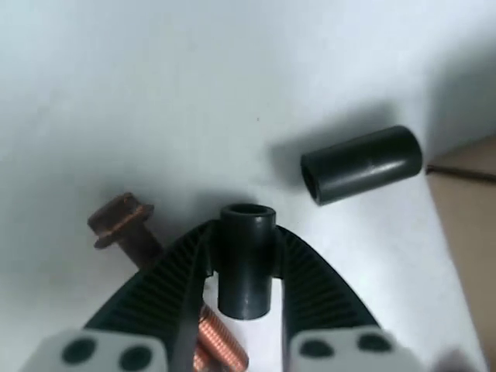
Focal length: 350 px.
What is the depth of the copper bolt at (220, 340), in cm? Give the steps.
Physical size ≈ 1.2 cm
Edge pixels: (208, 351), (230, 332)
Apparent size = √((230 - 208)² + (351 - 332)²) = 29 px
Distance from the camera = focal length × physical size / apparent size = 350 × 1.2 / 29 = 14.5 cm
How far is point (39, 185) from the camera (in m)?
0.13
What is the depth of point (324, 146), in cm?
14.4
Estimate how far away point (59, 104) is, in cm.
12.8
